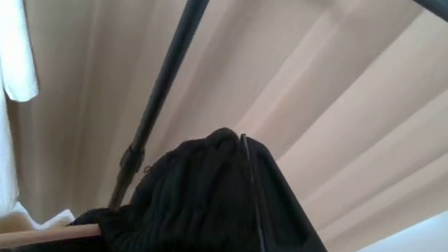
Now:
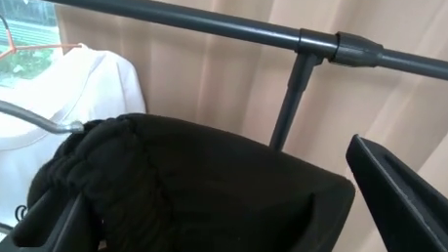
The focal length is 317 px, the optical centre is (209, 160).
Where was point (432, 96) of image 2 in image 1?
[362, 27]
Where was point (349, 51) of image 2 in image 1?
out of view
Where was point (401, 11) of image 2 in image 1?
out of view
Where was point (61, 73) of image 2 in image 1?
out of view
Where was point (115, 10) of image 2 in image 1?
out of view
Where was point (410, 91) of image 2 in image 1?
[343, 16]
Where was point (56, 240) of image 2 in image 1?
on the gripper
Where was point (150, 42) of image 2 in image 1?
out of view
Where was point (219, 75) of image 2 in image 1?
out of view
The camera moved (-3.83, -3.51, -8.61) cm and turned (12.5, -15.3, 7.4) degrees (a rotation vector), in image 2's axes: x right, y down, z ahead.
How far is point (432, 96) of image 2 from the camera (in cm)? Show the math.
Same point in image 1: (362, 27)
Lens distortion: small
Corrected for the turn = (362, 27) rotated by (-12.5, 15.3, -7.4) degrees = (449, 62)
Disparity in y = 62 - 96 = -34 px
Pixels from centre = 62 - 160 = -98 px
Depth = (focal length × move down - pixels from centre × move ahead) / disparity = (317 × (-3.51) - (-98) × (-8.61)) / (-34) = (-1112.67 - 843.78) / (-34) = -1956.45 / (-34) = 57.5 cm
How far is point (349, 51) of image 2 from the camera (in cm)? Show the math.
Same point in image 1: out of view, so can't triangulate
Depth by eye ≈ 33.9 cm
